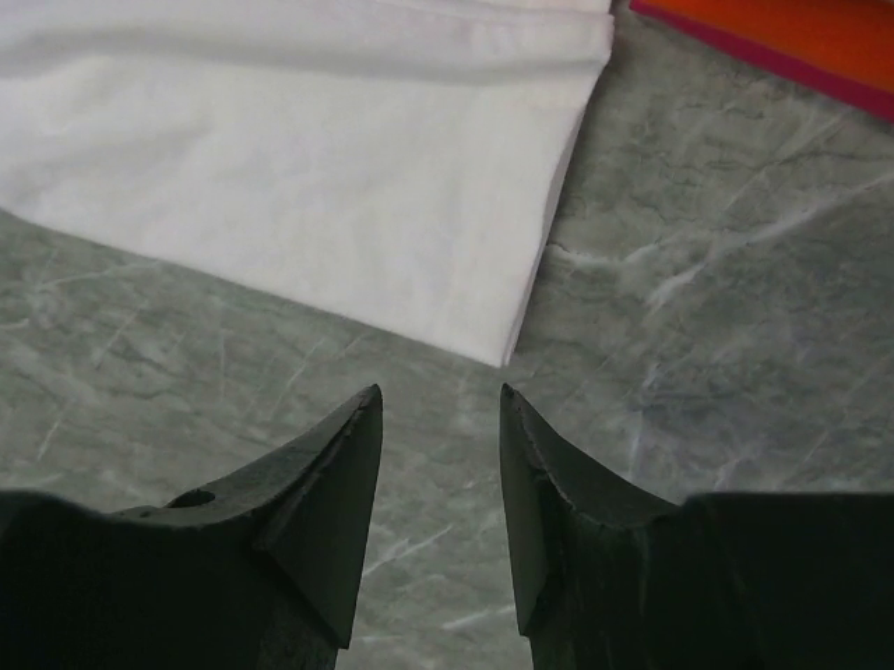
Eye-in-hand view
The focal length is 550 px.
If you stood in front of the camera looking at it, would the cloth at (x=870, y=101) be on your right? no
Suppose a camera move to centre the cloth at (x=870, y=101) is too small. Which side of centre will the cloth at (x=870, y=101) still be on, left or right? right
